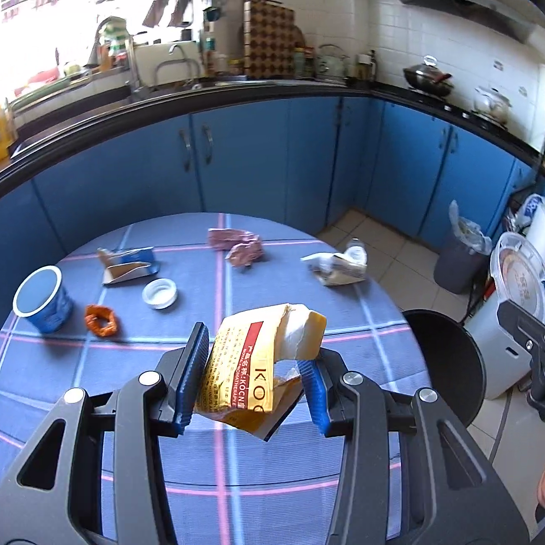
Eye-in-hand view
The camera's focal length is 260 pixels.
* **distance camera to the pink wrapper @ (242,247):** 13.3 inches
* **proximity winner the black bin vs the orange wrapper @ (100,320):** the orange wrapper
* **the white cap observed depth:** 12.0 inches
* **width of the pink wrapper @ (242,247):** 2.9 inches
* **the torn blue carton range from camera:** 12.4 inches
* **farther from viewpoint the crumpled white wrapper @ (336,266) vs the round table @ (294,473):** the crumpled white wrapper
